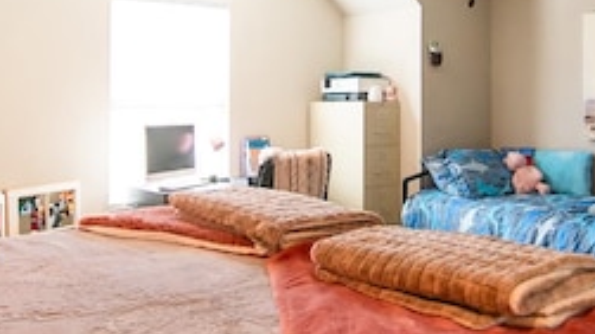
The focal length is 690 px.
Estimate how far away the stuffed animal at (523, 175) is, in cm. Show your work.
Edge pixels: (507, 153), (549, 192)
Physical size ≈ 42.5 cm
Apparent size = √((549 − 507)² + (192 − 153)²) = 57 px
Distance from the camera = focal length × physical size ÷ apparent size = 690 × 42.5 ÷ 57 = 514.5 cm
